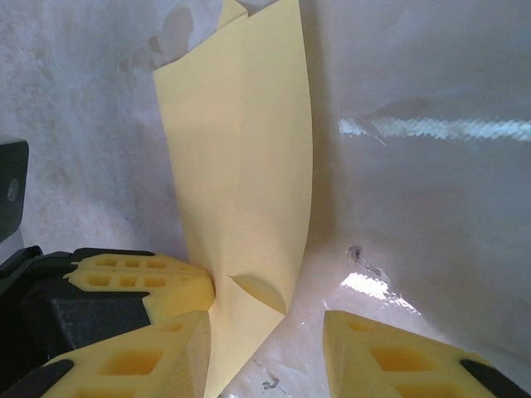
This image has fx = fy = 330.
(1) How far must the jaws travel forward to reach the level of the yellow paper at (235, 95)?
Solution: 0.07m or so.
(2) With respect to the gripper, is the yellow paper at (235, 95) located on the left or on the right?
Solution: left
